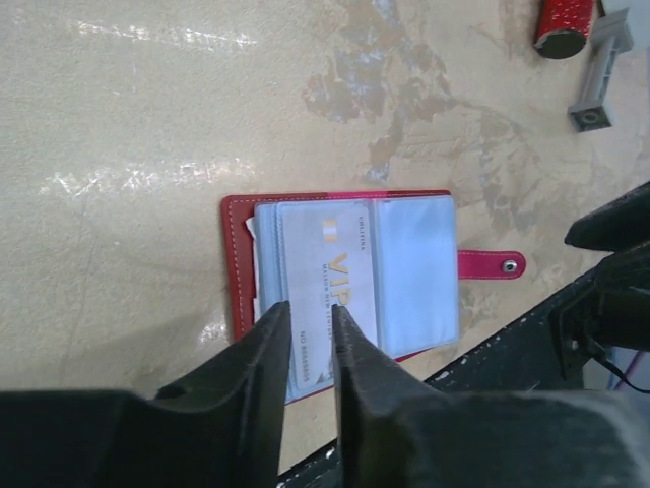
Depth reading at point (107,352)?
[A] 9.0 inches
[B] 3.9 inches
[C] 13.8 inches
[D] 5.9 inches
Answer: D
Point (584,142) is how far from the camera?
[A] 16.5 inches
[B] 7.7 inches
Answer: A
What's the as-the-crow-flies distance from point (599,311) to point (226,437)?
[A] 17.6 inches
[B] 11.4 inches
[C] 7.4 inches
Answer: A
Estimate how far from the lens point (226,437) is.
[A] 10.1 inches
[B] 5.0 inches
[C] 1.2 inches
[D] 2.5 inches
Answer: D
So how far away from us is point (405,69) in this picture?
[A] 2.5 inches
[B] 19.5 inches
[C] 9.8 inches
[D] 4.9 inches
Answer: C
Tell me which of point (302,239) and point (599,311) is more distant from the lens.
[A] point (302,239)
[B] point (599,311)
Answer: B
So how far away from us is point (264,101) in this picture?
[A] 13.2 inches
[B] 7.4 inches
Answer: B
